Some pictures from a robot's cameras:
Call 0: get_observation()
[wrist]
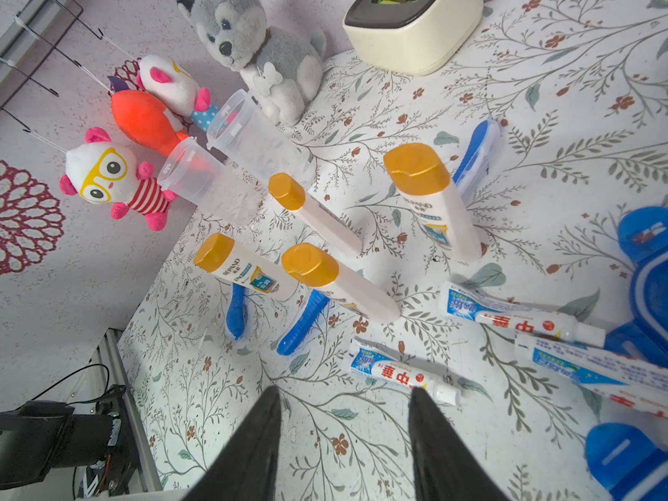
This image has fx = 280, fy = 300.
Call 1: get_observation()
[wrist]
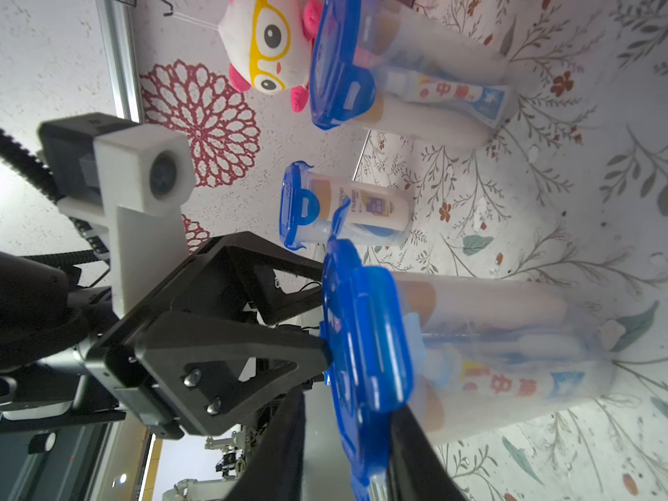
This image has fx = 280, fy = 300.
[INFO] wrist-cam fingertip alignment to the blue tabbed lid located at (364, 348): 0.2 inches to the right, 0.9 inches up
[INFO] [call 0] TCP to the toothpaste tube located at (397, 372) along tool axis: 3.7 inches
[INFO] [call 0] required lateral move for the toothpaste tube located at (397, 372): right
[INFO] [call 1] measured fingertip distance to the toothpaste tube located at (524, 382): 3.5 inches
